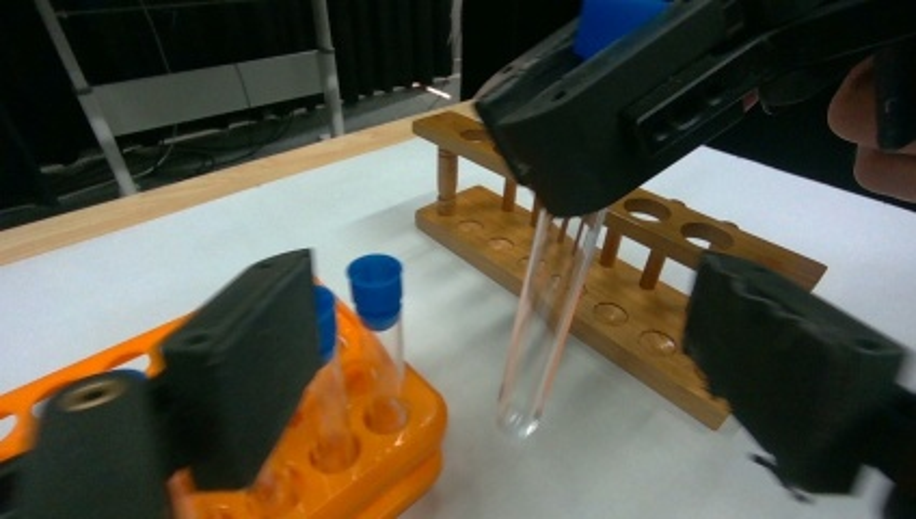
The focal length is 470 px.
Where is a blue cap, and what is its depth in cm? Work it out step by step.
Position in the image: (372, 271)
Edges: (374, 256), (374, 329)
Size in the image = 329 - 256 = 73 px
Actual size: about 2.2 cm
Distance from the camera = focal length * actual size / size in the image = 470 * 2.2 / 73 = 14.2 cm
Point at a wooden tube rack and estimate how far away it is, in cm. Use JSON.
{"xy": [627, 321], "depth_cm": 26.8}
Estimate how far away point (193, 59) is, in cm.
176.7
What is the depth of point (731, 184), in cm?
43.1
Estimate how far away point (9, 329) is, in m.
0.273
